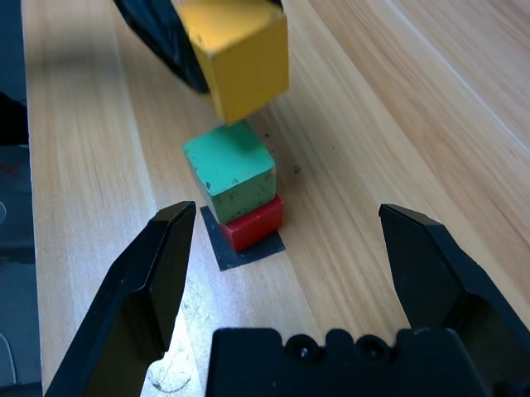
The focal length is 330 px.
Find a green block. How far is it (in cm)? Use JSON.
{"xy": [230, 169], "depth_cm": 18.3}
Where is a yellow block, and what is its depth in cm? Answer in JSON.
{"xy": [240, 54], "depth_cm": 13.8}
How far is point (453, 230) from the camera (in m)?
0.243
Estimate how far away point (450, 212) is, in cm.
25.1
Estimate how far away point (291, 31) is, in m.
0.365
